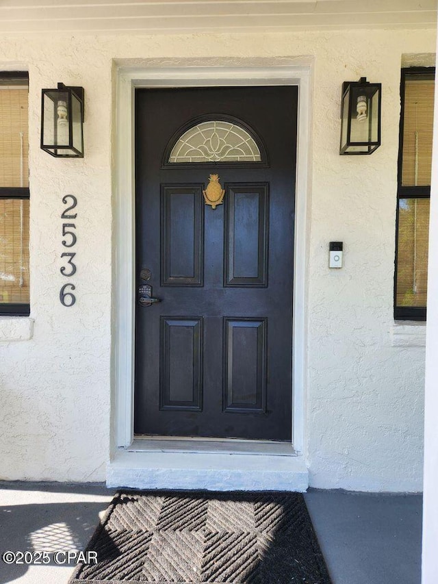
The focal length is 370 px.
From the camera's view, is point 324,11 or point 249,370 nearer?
point 324,11

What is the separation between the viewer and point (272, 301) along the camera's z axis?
2.55 meters

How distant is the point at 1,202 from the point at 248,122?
1756mm

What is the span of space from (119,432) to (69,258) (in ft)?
3.94

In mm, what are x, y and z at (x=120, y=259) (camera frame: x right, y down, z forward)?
(-653, -214, 2449)

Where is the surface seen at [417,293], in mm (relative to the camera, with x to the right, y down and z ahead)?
(1294, 9, 2408)

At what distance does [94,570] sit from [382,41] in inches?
127

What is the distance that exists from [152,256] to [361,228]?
54.5 inches

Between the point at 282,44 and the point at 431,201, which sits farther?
the point at 282,44

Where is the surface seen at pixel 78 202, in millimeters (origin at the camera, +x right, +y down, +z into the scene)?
(-883, -563, 2314)

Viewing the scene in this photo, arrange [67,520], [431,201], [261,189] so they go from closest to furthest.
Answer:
[431,201] → [67,520] → [261,189]

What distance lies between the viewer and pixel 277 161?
2.49m

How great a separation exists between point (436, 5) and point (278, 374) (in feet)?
7.69

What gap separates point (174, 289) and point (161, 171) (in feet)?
2.70

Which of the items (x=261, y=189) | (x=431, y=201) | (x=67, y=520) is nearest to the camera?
(x=431, y=201)

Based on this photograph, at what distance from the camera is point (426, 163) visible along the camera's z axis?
238cm

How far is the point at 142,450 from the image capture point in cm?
246

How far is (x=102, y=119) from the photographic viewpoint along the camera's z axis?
2283 mm

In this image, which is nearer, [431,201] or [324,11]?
[431,201]

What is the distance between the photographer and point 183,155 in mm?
2537

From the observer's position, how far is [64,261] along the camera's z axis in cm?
234

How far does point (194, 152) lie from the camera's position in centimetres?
253

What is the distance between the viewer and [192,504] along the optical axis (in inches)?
85.4
